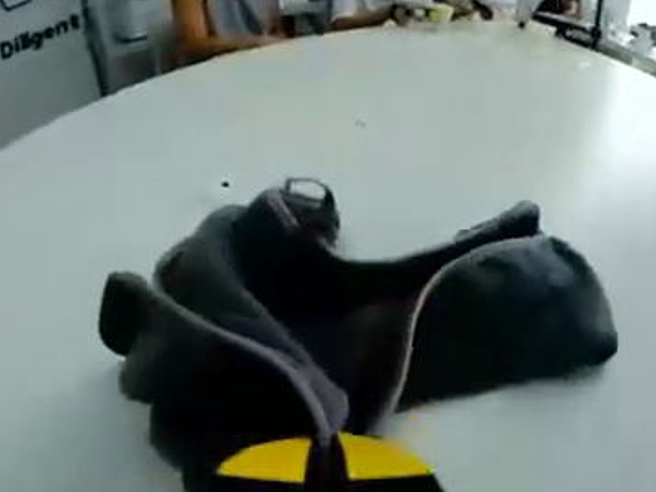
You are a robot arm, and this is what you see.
the point at <559, 52> depth	118 cm
estimated depth of the point at <568, 166>	47 cm
range to the point at <28, 151>	61 cm
front-most of the point at <425, 213>, the point at <89, 160>	the point at <425, 213>
spatial distance the point at <89, 160> to the point at <568, 166>	73 cm
the point at <480, 101> depth	65 cm
d(the point at <72, 54>, the point at <480, 101>)	216 cm
